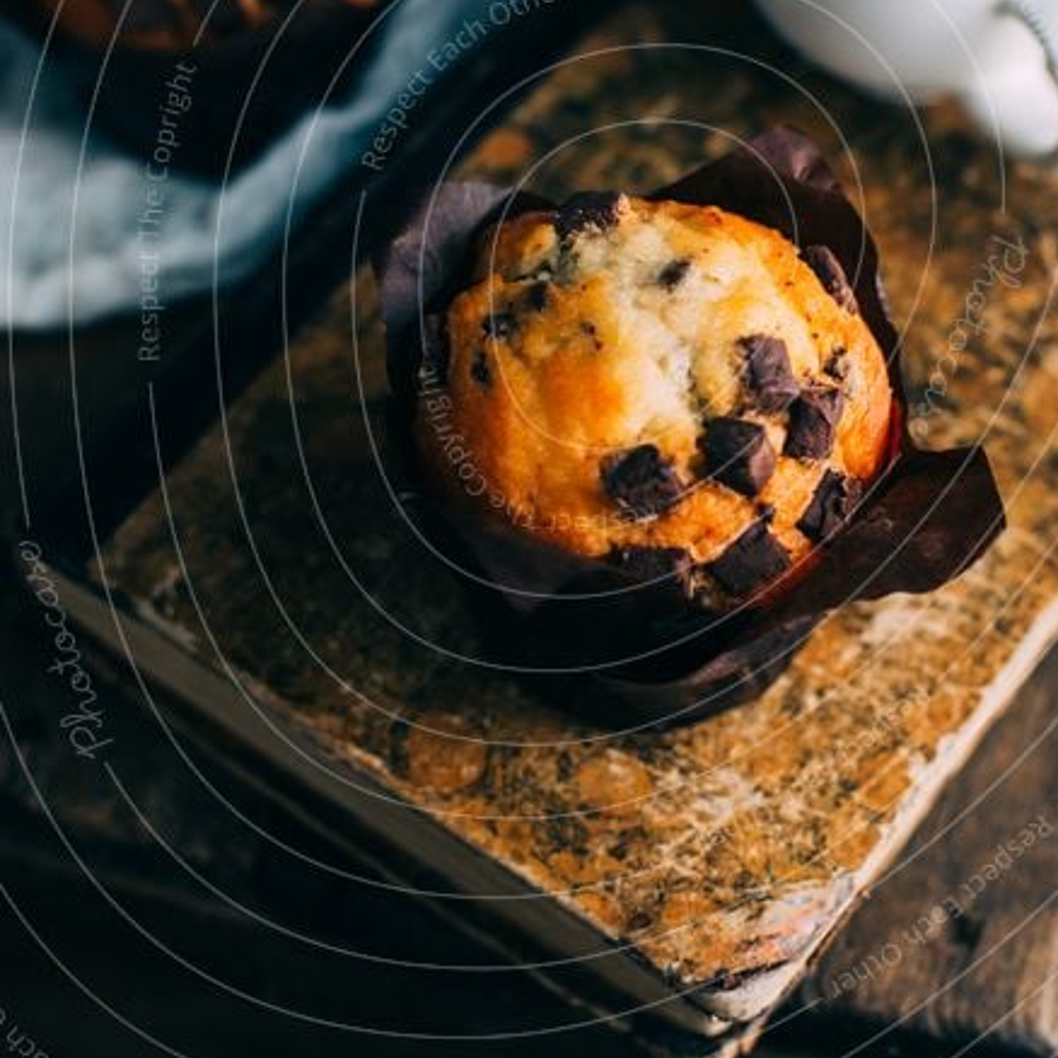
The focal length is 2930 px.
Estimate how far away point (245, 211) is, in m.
0.510
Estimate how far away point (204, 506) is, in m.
0.454
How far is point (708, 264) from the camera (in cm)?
41.0
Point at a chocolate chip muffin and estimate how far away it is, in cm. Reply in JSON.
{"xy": [655, 392], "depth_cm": 40.3}
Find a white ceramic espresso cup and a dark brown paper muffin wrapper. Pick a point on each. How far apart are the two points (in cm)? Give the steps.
White ceramic espresso cup: pixel (969, 6), depth ≈ 45.4 cm
Dark brown paper muffin wrapper: pixel (641, 621), depth ≈ 40.5 cm
Offset in the image plane ≈ 10.4 cm
Depth offset = 45.4 − 40.5 = 4.9 cm
Total distance = √(offset in the image plane² + depth offset²) = √(10.4² + 4.9²) = 11.5 cm
